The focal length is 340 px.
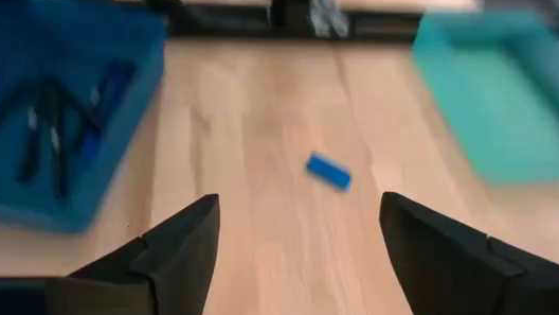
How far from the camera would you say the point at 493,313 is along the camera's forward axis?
0.06 metres

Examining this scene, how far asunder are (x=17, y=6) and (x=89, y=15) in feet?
0.27

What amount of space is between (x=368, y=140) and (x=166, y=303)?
375 millimetres

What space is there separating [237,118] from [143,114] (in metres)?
0.11

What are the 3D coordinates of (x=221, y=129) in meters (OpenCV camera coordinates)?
(-0.066, -0.032, 0.390)

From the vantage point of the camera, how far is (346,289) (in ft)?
1.02

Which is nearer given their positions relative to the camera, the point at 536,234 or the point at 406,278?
the point at 406,278

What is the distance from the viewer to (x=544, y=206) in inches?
15.60

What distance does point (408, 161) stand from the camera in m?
0.40

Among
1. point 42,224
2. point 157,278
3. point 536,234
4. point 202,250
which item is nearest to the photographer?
point 157,278

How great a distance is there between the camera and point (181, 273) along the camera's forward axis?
2.82 inches

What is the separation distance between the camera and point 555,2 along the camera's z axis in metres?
2.46

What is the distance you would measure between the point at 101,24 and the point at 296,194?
0.31 m

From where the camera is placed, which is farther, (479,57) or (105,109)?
(479,57)

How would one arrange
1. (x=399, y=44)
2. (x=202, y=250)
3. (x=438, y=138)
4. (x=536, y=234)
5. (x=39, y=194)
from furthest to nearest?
(x=399, y=44)
(x=438, y=138)
(x=536, y=234)
(x=39, y=194)
(x=202, y=250)

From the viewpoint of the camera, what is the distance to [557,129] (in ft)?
1.55

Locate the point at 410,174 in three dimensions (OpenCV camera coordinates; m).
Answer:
(0.148, 0.019, 0.394)

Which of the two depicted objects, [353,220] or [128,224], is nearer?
[128,224]

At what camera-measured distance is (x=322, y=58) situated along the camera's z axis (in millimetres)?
487

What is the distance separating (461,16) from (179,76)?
41.3 centimetres

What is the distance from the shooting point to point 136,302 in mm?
53

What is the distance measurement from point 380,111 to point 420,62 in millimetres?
119

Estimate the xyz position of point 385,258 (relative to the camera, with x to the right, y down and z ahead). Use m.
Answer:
(0.101, 0.096, 0.333)
